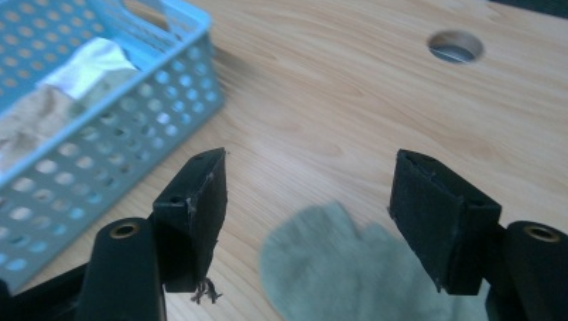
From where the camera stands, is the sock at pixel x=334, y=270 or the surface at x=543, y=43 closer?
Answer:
sock at pixel x=334, y=270
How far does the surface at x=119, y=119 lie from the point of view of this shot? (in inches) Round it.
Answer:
8
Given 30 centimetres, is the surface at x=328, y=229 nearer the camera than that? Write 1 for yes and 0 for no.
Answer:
1
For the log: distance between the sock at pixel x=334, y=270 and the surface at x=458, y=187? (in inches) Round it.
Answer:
5
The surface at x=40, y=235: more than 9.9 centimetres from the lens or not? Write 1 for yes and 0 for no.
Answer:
1
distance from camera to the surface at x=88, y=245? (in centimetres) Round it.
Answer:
22
